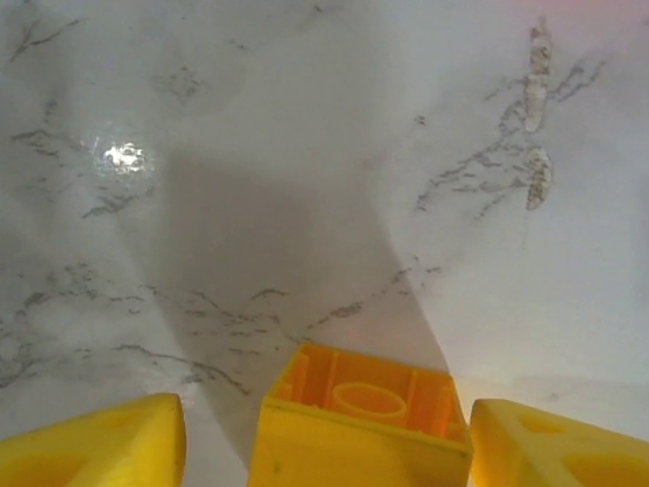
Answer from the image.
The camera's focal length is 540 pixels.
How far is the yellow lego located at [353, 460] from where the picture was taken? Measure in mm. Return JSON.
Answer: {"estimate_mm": 79}
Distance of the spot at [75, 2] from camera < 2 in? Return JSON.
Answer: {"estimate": false}
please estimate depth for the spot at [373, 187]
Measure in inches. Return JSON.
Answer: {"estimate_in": 4.2}
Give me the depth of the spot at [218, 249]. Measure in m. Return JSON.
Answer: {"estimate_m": 0.113}
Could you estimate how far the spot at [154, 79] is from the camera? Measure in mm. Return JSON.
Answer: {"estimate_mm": 112}
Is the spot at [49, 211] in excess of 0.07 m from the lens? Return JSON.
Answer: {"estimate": true}
